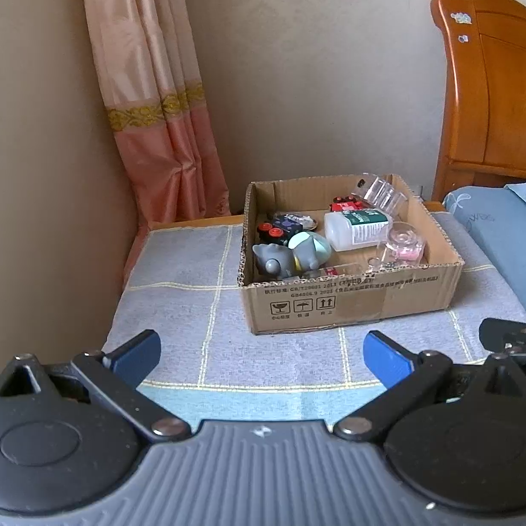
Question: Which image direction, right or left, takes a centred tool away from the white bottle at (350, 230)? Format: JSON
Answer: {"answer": "left"}

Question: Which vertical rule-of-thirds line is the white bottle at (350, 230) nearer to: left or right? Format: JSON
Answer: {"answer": "right"}

